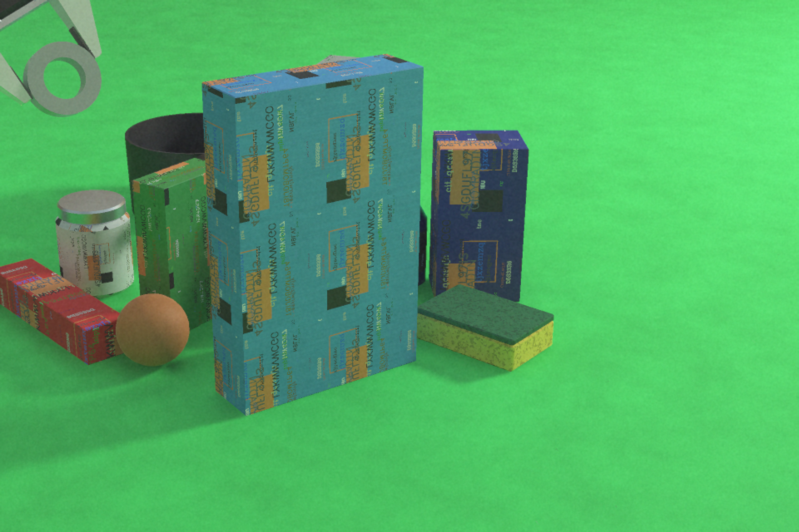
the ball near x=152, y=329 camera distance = 1121 millimeters.
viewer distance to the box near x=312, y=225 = 1051 millimeters.
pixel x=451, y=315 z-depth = 1193 millimeters.
